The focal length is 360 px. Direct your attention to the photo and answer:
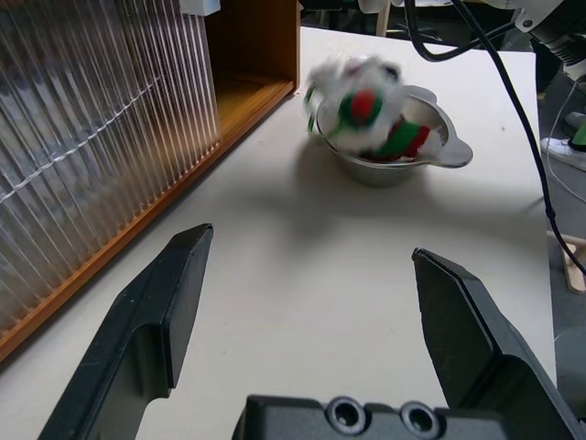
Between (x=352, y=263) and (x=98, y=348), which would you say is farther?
(x=352, y=263)

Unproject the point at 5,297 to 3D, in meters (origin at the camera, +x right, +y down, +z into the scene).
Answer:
(-0.173, 0.046, 0.214)

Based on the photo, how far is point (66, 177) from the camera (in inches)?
8.85

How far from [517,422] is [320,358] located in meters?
0.17

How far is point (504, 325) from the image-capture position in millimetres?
74

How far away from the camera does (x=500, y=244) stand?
29.7cm

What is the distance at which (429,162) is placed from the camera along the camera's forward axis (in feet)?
0.99

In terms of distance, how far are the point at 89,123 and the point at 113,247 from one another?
9.3 cm

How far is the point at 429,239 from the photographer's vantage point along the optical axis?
30.0 cm

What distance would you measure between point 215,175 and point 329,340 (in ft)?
0.67

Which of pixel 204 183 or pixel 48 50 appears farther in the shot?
pixel 204 183

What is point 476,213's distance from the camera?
1.057 ft

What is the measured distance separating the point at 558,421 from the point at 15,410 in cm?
26.7

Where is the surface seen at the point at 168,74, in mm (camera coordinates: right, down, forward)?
(-93, -109, 267)

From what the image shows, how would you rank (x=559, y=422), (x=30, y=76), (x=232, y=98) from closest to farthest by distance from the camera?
(x=559, y=422), (x=30, y=76), (x=232, y=98)

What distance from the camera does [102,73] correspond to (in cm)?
22.3

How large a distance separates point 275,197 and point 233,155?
0.271 feet

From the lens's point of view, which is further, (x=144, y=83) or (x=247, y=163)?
(x=247, y=163)

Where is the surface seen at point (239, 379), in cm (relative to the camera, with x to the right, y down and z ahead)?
(-3.3, 9.8, 22.1)

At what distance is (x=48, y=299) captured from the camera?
237 millimetres

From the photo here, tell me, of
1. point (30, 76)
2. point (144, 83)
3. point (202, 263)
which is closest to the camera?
point (202, 263)

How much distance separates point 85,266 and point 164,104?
0.434ft

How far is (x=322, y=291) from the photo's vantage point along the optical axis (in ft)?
0.87
